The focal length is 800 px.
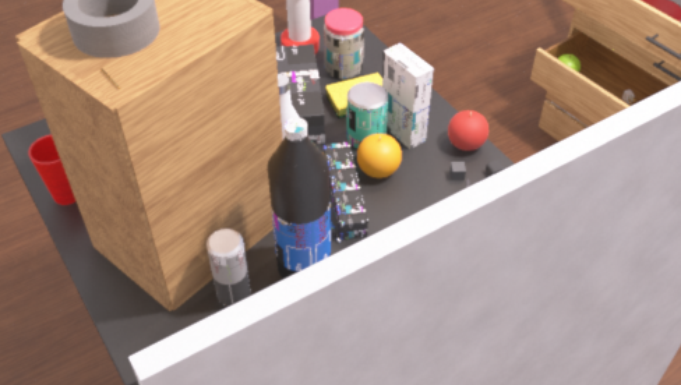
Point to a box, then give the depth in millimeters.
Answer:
(346, 193), 1356 millimeters

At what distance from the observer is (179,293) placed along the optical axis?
4.044 feet

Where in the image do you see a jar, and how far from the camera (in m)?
(343,43), 1.549 m

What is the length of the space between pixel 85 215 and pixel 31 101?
1646 mm

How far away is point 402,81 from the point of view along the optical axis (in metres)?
1.40

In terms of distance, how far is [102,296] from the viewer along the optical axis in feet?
4.15

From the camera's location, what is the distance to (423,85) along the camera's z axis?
1.39m

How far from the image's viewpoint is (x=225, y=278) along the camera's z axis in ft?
3.91

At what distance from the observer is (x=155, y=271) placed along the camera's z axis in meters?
1.18

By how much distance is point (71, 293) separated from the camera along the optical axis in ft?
7.18

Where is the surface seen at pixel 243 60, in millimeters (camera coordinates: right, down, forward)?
(-130, -177, 1069)

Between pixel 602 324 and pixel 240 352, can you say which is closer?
pixel 240 352

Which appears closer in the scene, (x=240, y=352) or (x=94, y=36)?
(x=240, y=352)

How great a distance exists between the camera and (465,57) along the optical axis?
9.441 ft

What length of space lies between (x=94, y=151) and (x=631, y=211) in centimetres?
67.6

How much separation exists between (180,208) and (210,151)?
0.09 meters

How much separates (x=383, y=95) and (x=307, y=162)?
372mm

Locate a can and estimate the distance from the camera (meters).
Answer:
(366,112), 1.408 meters

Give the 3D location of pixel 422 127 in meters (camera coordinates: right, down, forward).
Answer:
(0.150, -0.119, 1.464)
